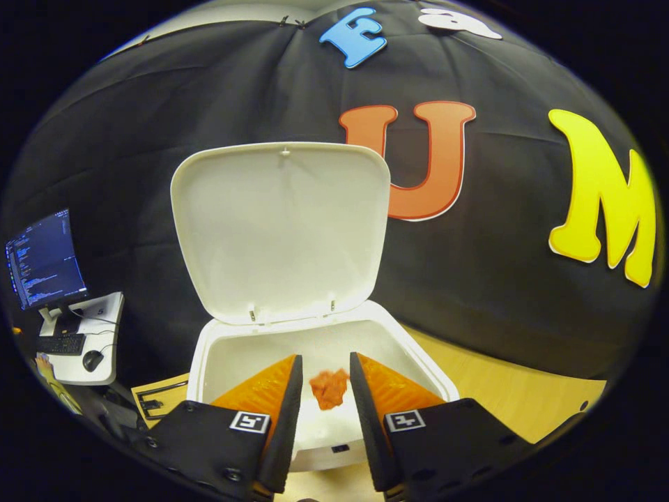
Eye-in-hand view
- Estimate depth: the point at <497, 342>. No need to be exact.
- Roughly 38 cm.
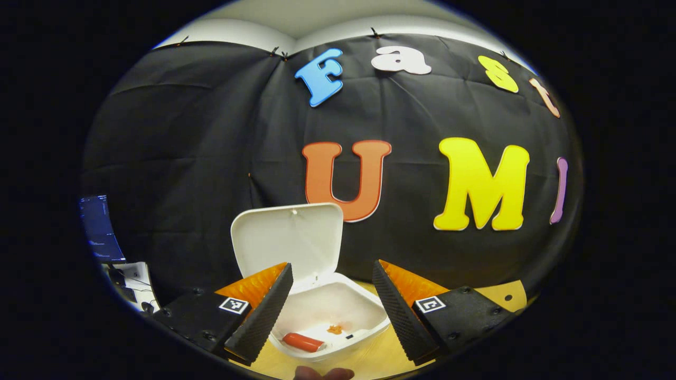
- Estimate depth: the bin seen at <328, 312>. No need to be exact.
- Roughly 29 cm.
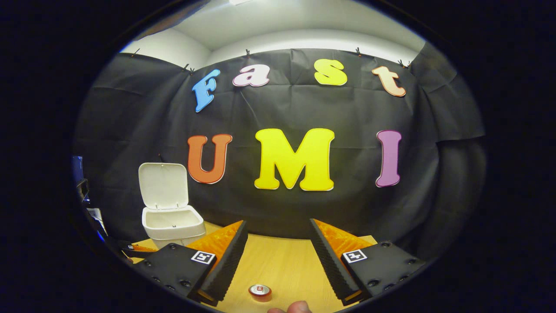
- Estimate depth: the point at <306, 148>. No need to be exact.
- Roughly 63 cm.
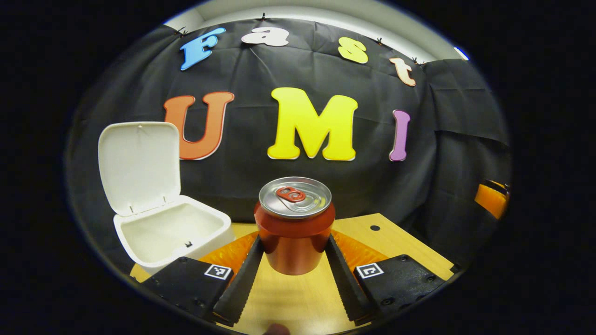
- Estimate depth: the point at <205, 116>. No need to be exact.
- Roughly 43 cm.
